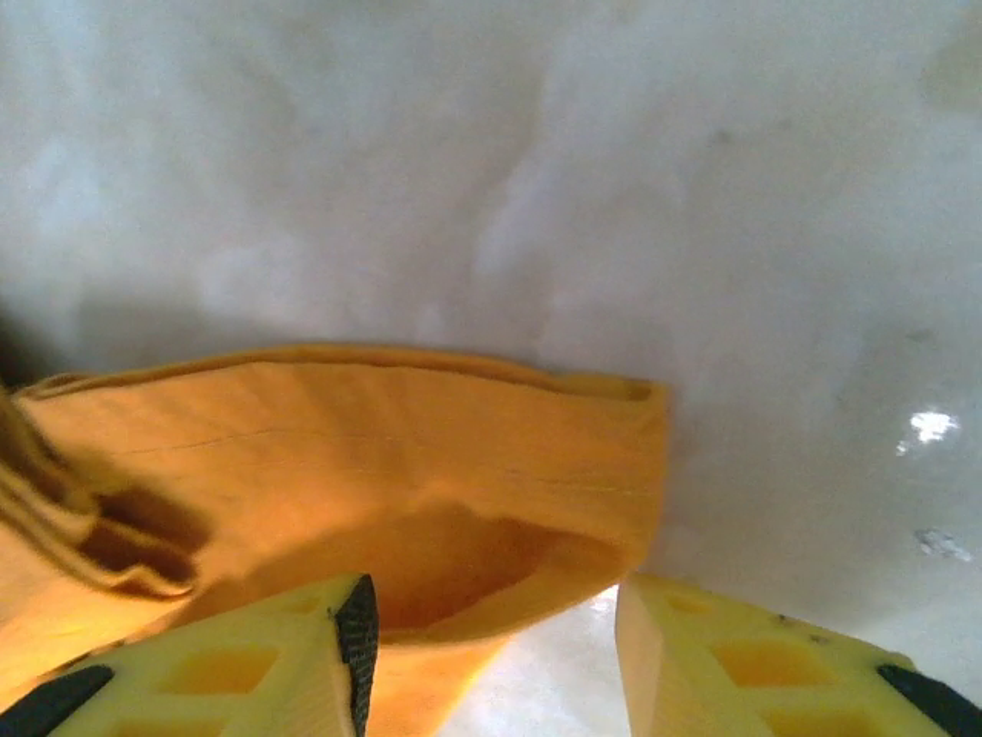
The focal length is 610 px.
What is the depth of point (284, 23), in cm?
8.1
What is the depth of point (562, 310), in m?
0.084
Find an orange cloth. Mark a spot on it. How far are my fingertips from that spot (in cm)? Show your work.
Where the fingertips would meet: pixel (495, 603), depth ≈ 9.3 cm
Orange cloth: pixel (493, 487), depth ≈ 9.2 cm
Ahead = object depth - fingertip depth = 9.2 - 9.3 = -0.1 cm
Right of the fingertips ≈ 0.0 cm
Down from the fingertips ≈ -1.8 cm
Distance = sqrt(ahead^2 + right^2 + down^2) = sqrt((-0.1)^2 + 0.0^2 + (-1.8)^2) = 1.8 cm
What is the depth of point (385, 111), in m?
0.081
